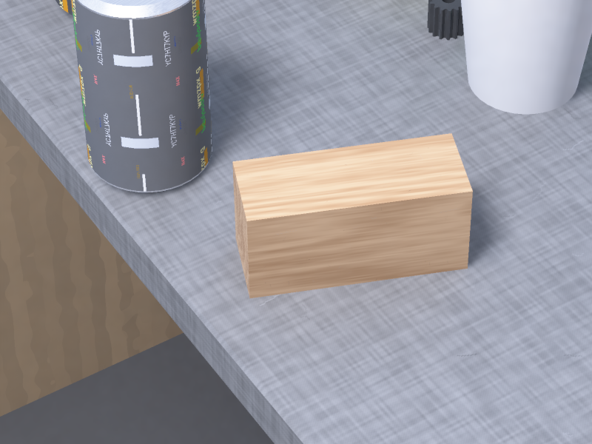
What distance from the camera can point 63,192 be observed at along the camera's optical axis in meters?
2.00

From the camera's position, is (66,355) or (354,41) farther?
(66,355)

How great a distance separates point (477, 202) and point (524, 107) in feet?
0.25

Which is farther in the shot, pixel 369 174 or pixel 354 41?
pixel 354 41

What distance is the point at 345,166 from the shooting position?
988 mm

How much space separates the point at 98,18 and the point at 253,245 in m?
0.13

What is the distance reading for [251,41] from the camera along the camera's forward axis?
1.14 m

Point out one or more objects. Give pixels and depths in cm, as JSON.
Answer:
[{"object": "block", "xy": [351, 214], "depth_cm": 97.0}]

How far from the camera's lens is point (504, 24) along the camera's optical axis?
41.29 inches

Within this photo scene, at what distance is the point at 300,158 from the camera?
992 mm

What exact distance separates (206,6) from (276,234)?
0.24 m

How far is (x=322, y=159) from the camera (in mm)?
992

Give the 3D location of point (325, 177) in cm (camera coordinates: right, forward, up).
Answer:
(1.5, 98.2, 2.2)

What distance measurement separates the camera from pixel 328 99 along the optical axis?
110.6cm

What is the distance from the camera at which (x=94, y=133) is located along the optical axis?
3.398 feet

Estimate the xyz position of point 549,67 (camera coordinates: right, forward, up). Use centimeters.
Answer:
(13.4, 106.9, 8.2)

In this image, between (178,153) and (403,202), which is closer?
(403,202)

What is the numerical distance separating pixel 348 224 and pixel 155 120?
11.6 cm
